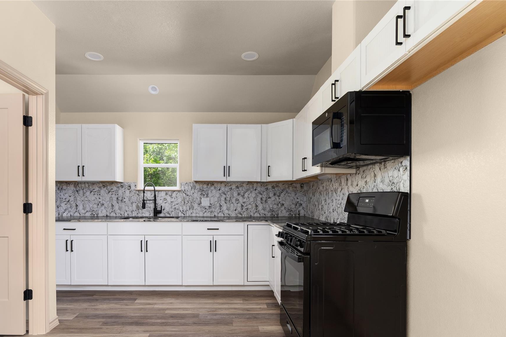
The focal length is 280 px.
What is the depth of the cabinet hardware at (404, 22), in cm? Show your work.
Edge pixels: (406, 6), (406, 38)
True size ~ 14.7 cm
Size in the image = 38 - 6 = 32 px
Depth = focal length * true size / size in the image = 280 * 14.7 / 32 = 128.6 cm
